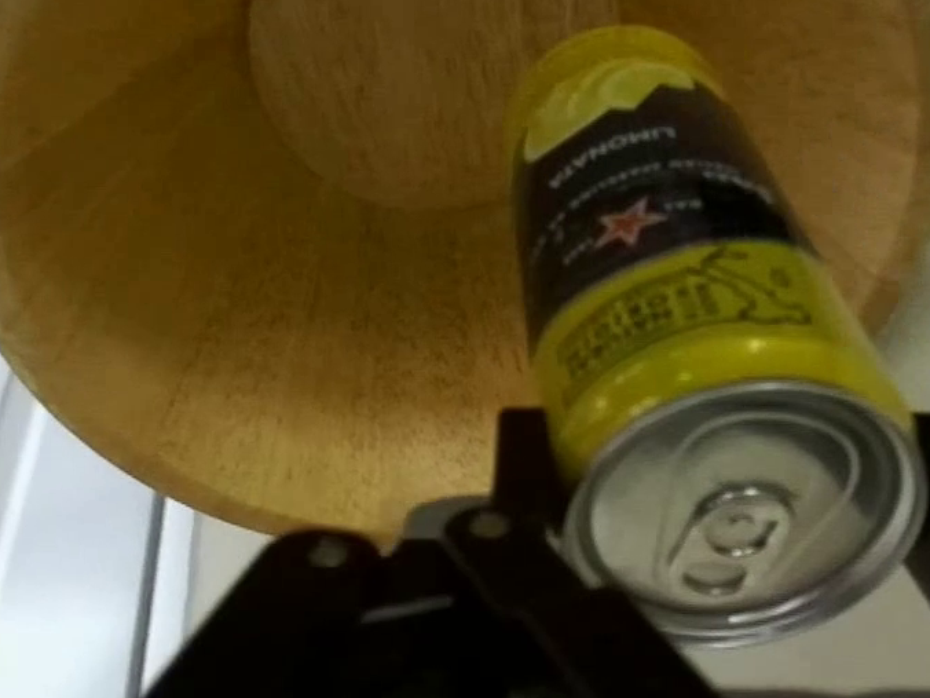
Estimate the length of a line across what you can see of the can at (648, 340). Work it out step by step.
True span ≈ 4.9 cm
Edge pixels: (531, 367), (843, 298)
Span in the image = √((843 - 531)² + (367 - 298)²) = 320 px
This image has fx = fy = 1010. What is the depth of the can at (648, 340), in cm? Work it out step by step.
Depth = focal length · true span / span in the image = 1010 · 4.9 / 320 = 15.5 cm
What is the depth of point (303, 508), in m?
0.37
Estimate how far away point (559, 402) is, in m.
0.15
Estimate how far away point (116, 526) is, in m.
0.90
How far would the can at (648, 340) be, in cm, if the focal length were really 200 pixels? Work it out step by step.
Depth = focal length · true span / span in the image = 200 · 4.9 / 320 = 3.1 cm
